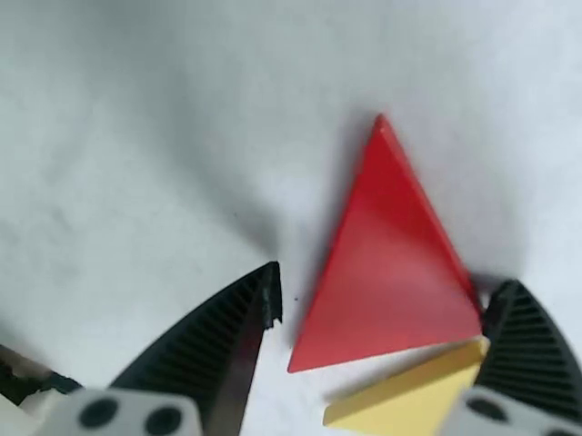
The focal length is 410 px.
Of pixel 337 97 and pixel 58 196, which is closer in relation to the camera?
pixel 337 97

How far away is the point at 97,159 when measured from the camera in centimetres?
12.8

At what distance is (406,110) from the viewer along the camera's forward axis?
0.099 meters

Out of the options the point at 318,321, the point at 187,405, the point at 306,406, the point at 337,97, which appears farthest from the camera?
the point at 306,406

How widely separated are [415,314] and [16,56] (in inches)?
5.39

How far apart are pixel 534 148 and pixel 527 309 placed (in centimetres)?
4.0

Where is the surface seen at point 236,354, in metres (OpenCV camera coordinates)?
(-0.015, 0.031, 0.095)

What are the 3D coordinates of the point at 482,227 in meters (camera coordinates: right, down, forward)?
(0.050, 0.003, 0.113)

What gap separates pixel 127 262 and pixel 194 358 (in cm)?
7.6

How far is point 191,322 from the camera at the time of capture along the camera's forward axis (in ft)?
0.329

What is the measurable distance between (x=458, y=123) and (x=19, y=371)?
24.9cm

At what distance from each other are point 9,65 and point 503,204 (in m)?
0.141

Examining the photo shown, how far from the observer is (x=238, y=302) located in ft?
0.366

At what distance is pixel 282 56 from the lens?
98mm

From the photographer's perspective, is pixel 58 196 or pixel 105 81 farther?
pixel 58 196

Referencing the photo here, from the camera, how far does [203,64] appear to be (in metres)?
0.103

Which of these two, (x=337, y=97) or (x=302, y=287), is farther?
(x=302, y=287)

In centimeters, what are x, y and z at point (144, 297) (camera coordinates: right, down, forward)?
(-6.2, 3.1, 16.3)

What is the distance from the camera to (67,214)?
145 millimetres

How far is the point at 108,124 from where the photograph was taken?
0.120 metres

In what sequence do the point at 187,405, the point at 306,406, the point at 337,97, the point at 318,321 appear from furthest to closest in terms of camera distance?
the point at 306,406
the point at 318,321
the point at 337,97
the point at 187,405

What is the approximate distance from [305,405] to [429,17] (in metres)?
0.159

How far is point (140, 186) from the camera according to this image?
0.429 feet
